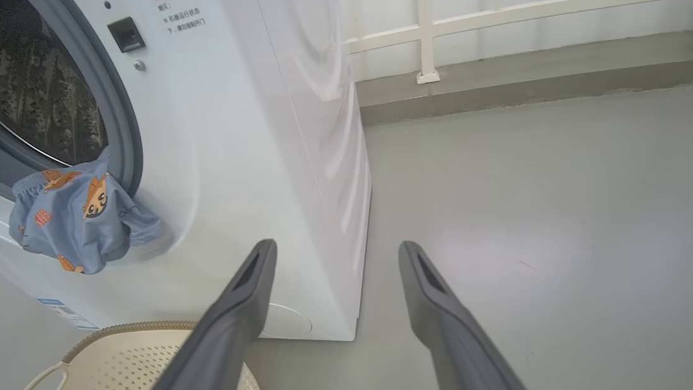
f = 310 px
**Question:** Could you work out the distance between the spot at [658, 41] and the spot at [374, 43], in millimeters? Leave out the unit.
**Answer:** 753

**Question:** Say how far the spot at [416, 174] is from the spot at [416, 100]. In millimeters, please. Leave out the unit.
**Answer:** 255

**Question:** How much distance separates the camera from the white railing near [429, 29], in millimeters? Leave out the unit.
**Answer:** 803

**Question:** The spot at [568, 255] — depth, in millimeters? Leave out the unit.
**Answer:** 485

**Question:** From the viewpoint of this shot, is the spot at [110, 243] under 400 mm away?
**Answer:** Yes.

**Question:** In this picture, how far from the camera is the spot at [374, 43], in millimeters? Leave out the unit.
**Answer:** 825

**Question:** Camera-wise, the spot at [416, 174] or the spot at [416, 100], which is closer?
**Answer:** spot at [416, 174]

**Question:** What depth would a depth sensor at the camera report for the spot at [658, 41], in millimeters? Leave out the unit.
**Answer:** 814

